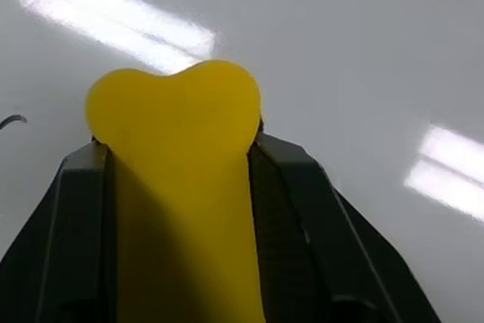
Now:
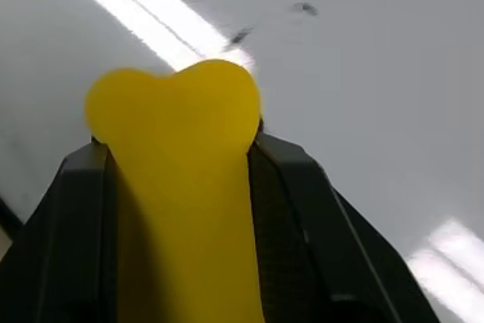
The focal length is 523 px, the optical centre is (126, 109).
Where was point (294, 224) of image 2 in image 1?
on the gripper
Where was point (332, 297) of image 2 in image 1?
on the gripper
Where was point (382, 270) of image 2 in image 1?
on the gripper
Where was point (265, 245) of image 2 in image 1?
on the gripper
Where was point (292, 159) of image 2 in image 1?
on the gripper
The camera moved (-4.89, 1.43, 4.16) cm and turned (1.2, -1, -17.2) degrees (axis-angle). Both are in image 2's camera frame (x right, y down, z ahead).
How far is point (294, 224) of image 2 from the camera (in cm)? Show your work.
Match in image 1: it moves with the camera, so can't triangulate
Estimated depth ≈ 6.9 cm
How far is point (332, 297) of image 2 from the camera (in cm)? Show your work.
Match in image 1: it moves with the camera, so can't triangulate
Estimated depth ≈ 6.0 cm
